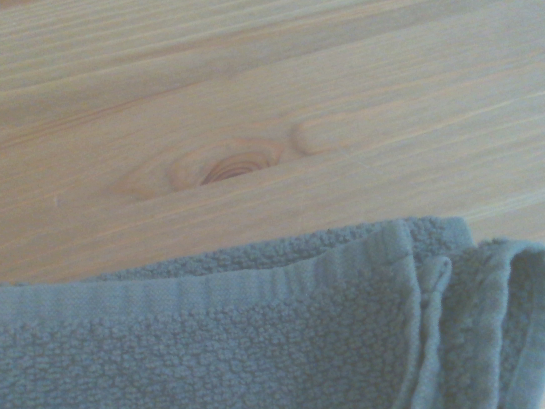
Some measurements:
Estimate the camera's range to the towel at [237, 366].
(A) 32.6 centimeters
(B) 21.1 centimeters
(B)
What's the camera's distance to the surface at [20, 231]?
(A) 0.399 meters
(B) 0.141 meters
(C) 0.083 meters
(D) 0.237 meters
(D)
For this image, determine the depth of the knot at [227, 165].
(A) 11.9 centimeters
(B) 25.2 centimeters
(B)
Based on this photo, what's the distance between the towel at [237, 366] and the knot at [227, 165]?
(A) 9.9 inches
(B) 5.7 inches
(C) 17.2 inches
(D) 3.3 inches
(D)
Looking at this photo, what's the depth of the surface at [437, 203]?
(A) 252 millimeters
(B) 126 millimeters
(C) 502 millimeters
(A)
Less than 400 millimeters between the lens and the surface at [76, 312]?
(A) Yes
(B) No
(A)
